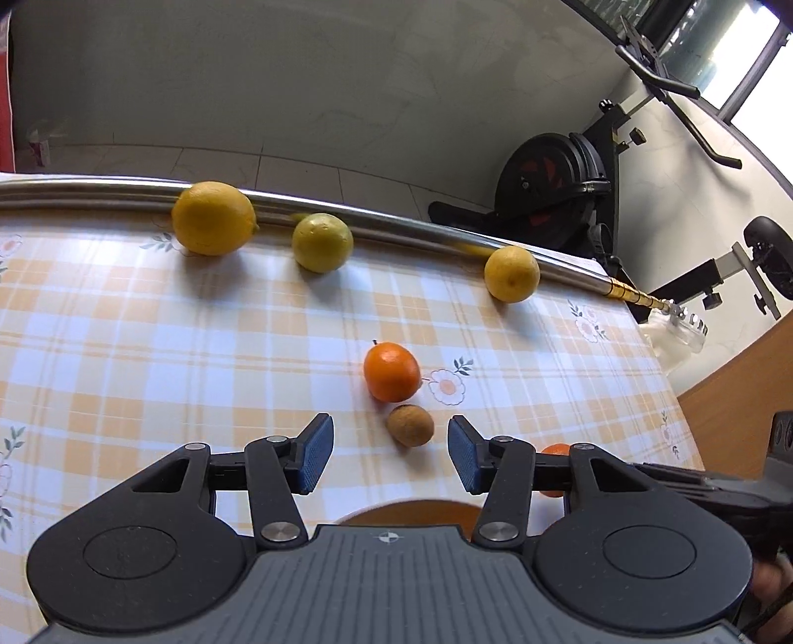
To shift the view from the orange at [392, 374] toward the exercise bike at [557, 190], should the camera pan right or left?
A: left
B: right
B
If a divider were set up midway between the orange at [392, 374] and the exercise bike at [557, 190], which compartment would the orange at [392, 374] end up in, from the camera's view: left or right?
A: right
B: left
B
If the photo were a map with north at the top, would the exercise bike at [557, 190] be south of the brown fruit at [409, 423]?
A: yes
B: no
B
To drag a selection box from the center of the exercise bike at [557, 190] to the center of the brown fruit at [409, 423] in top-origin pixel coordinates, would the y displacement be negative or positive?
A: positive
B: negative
A
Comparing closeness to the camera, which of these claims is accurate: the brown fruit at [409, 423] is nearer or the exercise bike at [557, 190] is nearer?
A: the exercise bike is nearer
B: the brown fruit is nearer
B
